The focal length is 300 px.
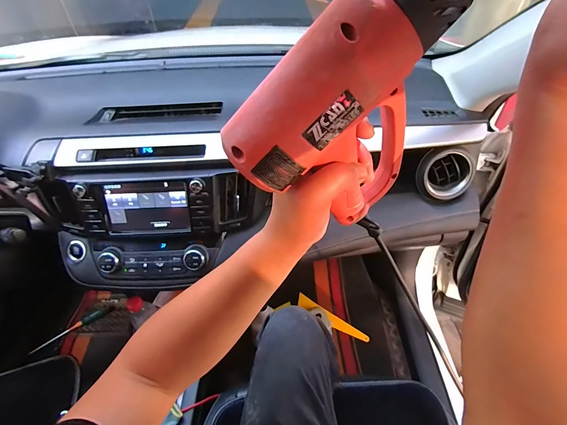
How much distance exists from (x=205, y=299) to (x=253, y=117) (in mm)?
208

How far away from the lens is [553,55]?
186 millimetres

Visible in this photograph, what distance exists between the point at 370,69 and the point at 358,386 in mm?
648

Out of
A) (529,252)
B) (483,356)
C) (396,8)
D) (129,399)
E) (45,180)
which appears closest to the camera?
(396,8)

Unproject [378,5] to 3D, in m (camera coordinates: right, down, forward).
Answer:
(0.055, -0.119, 0.175)

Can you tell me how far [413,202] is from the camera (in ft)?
2.120

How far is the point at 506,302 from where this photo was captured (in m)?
0.210

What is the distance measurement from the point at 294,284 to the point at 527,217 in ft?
3.320

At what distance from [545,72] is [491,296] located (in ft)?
0.497

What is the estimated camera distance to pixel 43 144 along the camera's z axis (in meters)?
0.590

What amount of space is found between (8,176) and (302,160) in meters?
0.604

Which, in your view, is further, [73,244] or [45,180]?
[73,244]

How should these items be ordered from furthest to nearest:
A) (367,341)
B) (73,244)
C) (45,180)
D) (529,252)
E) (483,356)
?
1. (367,341)
2. (73,244)
3. (45,180)
4. (483,356)
5. (529,252)

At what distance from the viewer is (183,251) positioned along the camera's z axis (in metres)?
0.599

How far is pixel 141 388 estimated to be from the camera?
32.5cm

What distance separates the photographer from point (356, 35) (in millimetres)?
181

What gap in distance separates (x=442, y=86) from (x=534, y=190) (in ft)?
1.855

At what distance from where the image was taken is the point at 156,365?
33.1cm

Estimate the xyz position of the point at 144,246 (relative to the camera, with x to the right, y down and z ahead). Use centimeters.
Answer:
(-27.7, 6.8, 60.5)

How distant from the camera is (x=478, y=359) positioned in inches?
8.89

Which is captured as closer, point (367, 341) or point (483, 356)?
point (483, 356)

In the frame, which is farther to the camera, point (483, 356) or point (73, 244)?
point (73, 244)

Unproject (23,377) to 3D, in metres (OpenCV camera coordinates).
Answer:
(-0.616, 0.390, 0.719)
